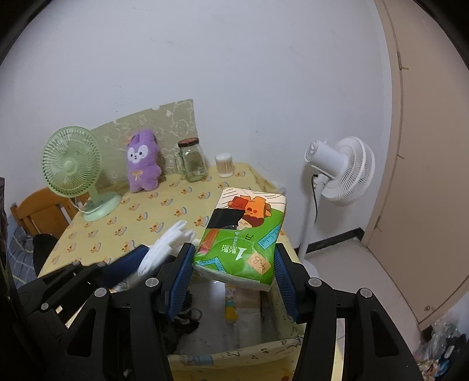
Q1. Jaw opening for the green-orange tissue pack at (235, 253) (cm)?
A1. My estimate is 4.8 centimeters.

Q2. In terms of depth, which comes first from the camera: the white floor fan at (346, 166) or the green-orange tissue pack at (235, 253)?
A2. The green-orange tissue pack is closest.

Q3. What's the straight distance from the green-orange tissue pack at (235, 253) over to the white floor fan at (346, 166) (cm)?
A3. Approximately 62.9 centimeters.

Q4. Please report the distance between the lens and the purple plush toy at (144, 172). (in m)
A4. Looks like 0.558 meters.

